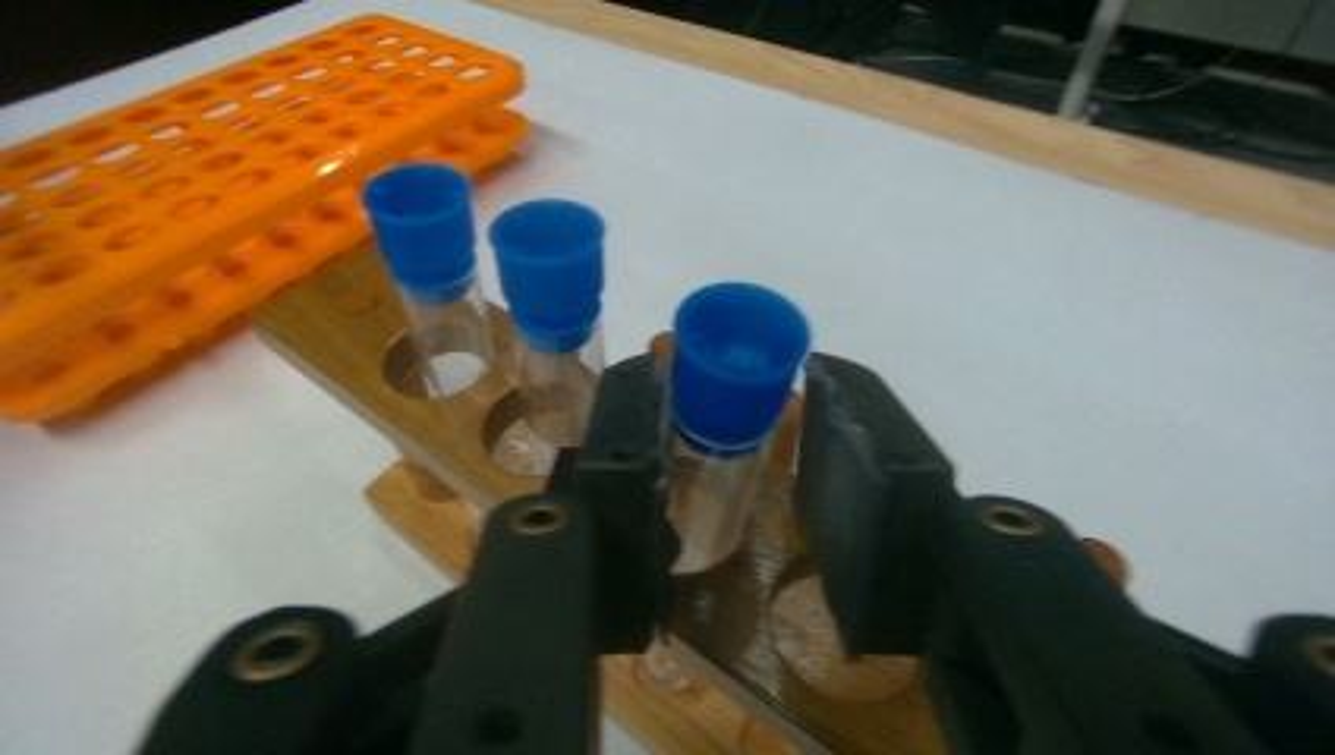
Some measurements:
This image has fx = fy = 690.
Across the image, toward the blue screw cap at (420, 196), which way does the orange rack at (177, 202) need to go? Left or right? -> right
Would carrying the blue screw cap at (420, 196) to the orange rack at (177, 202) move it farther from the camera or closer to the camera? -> farther
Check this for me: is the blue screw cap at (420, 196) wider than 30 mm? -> No.
